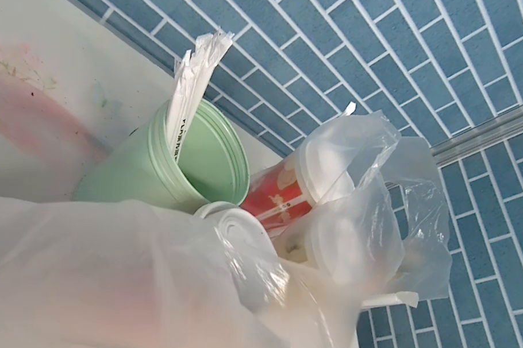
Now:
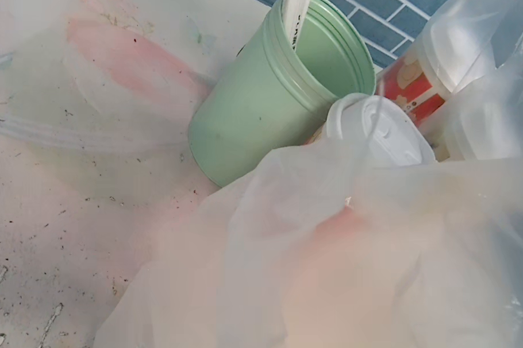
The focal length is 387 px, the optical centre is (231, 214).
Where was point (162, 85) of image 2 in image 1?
[53, 143]
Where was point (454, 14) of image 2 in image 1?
[326, 137]
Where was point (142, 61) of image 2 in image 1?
[36, 116]
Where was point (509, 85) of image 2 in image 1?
[358, 208]
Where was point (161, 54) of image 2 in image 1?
[59, 111]
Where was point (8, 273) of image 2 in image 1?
out of view
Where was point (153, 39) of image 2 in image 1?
[52, 95]
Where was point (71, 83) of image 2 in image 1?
out of view
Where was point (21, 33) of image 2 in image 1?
out of view
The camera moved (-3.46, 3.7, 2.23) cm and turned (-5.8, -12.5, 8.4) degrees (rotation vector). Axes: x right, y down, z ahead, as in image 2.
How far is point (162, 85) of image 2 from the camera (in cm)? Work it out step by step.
In image 1: (53, 143)
Lens distortion: small, but non-square pixels can throw off triangulation
Depth ≈ 41.5 cm
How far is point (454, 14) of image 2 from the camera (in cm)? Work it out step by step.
In image 1: (326, 137)
Lens distortion: small, but non-square pixels can throw off triangulation
Depth ≈ 37.4 cm
